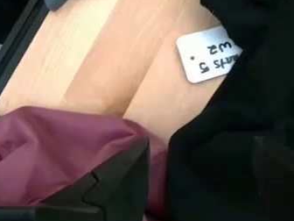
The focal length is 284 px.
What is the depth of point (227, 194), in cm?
15.4
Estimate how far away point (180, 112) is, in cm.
19.8
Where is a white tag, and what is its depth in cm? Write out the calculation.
Pixel: (208, 53)
Edges: (181, 62), (236, 45)
Apparent span = sqrt((236 - 181)^2 + (62 - 45)^2) = 58 px
True span: about 4.1 cm
Depth = focal length * true span / apparent span = 284 * 4.1 / 58 = 20.1 cm
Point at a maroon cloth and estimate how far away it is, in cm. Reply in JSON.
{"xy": [58, 150], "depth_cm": 19.2}
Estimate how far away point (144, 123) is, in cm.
19.9
